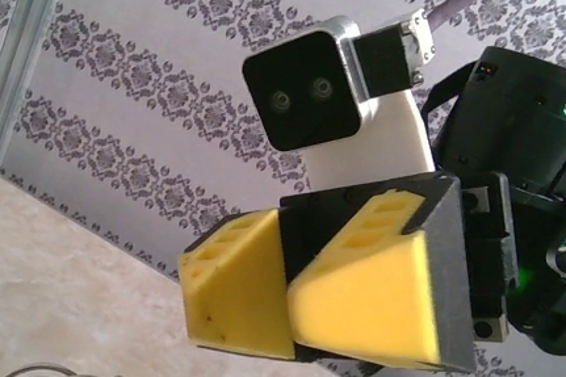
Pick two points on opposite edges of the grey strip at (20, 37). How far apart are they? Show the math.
Physical size ≈ 4.4 cm
Opposite edges: (8, 33), (39, 44)
Apparent size = √((39 − 8)² + (44 − 33)²) = 33 px
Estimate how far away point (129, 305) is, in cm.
59.5
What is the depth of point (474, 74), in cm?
24.1
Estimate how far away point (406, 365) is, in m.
0.135
